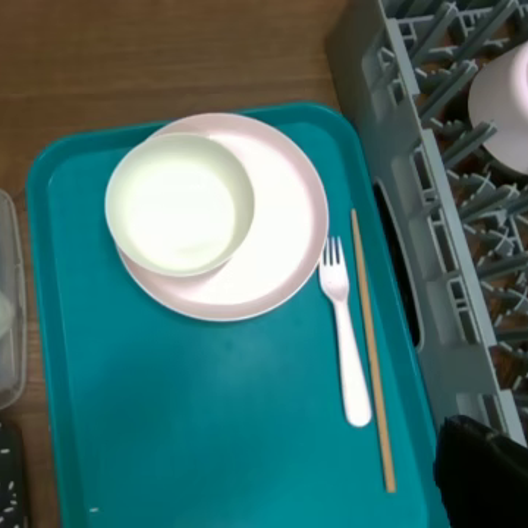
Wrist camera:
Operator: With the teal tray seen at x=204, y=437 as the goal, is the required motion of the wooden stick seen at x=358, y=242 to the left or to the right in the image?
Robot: Left.
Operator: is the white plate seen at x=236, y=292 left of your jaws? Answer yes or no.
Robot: No.
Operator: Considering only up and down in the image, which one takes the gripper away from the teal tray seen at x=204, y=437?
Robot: Up.
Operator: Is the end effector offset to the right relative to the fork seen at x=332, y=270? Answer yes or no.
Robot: No.
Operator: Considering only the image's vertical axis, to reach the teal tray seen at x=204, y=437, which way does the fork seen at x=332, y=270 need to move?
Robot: Down.
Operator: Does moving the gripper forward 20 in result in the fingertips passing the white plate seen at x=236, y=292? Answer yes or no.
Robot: Yes.
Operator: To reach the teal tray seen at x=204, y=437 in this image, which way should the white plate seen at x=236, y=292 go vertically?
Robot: Down.
